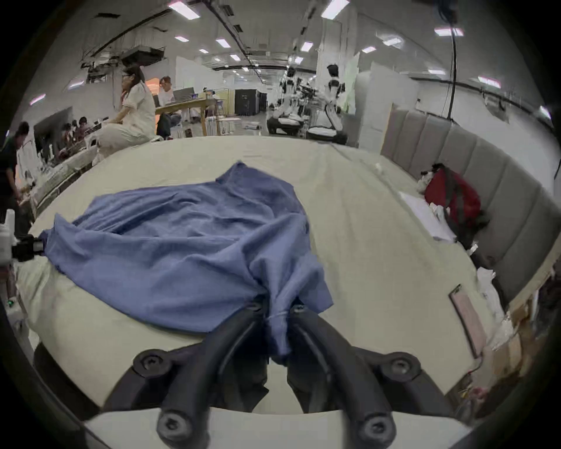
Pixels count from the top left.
<question>Is pixel <391, 208> or pixel <397, 333> the nearer one?</question>
<answer>pixel <397, 333></answer>
<question>Is pixel <228, 221> or pixel <378, 345> the nearer one?</question>
<answer>pixel <378, 345></answer>
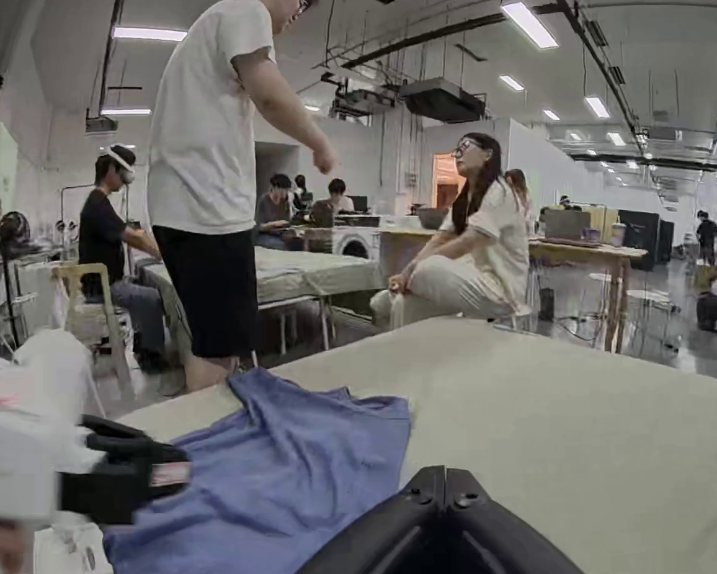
<question>Is pixel <524, 79> or pixel <288, 217> the nearer one?</question>
<answer>pixel <288, 217></answer>
<question>Is pixel <636, 110> or pixel <315, 347> the nearer one?</question>
<answer>pixel <315, 347></answer>
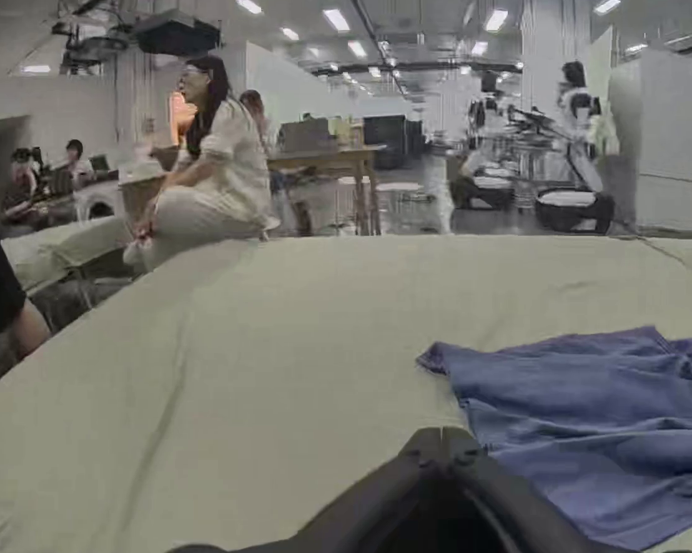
<question>Is pixel <406, 60> or pixel <208, 231> the nearer one?</question>
<answer>pixel <208, 231></answer>
<question>Is pixel <449, 367> or pixel <499, 186> the nearer one?</question>
<answer>pixel <449, 367></answer>
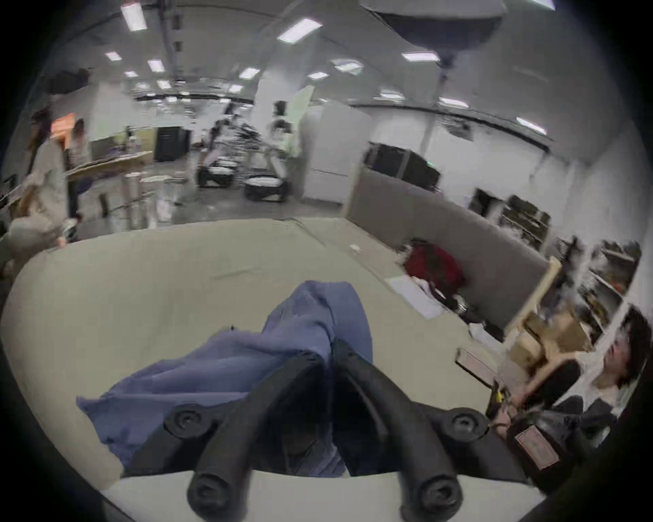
<question>Is pixel <262, 103> or pixel <466, 288> the nearer one?</question>
<answer>pixel <466, 288></answer>
<question>Is pixel <406, 355> or pixel <441, 325> the nearer one?</question>
<answer>pixel <406, 355></answer>
